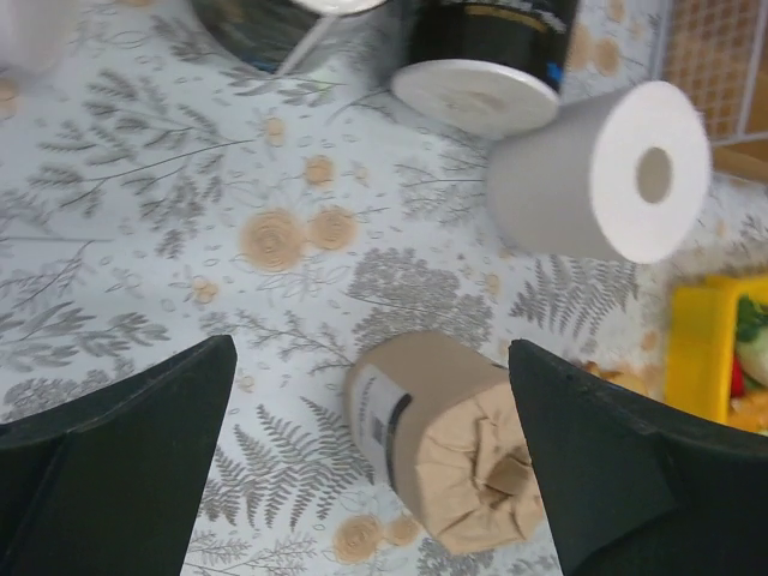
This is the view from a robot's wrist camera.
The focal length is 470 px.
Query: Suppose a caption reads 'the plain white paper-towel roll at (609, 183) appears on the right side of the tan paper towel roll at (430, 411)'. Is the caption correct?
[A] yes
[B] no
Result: [A]
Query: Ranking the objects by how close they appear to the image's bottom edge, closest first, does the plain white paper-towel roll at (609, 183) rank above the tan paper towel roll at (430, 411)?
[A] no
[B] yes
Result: [A]
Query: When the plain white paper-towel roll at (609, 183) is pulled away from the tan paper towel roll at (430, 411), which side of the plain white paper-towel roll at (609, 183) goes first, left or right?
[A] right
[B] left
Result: [A]
